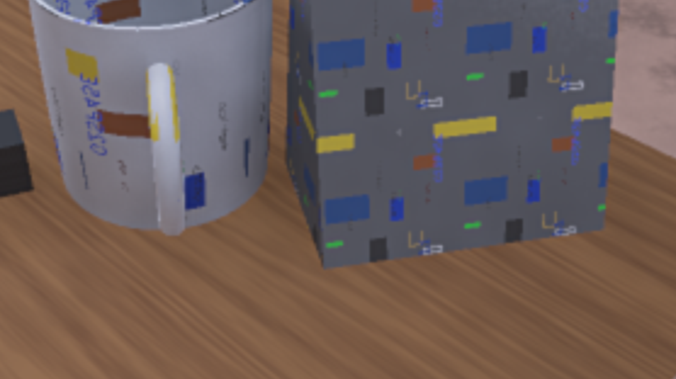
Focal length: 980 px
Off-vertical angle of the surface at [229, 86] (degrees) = 0
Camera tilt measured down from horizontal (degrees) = 39
